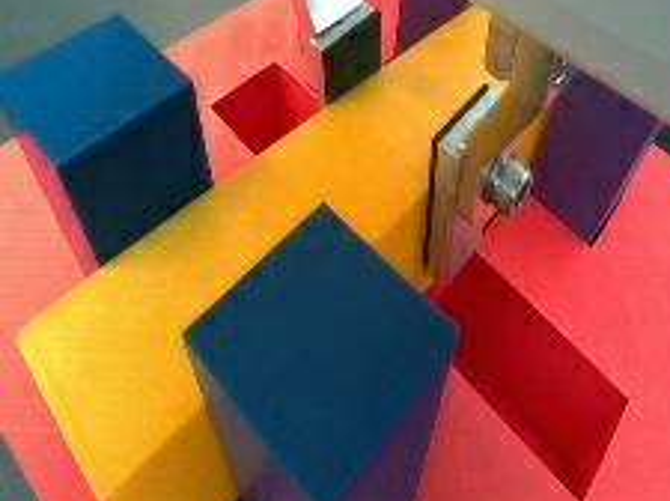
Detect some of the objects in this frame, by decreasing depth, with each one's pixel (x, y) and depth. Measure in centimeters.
purple block: [585, 162]; 15.9 cm
blue rectangular block: [111, 123]; 9.0 cm

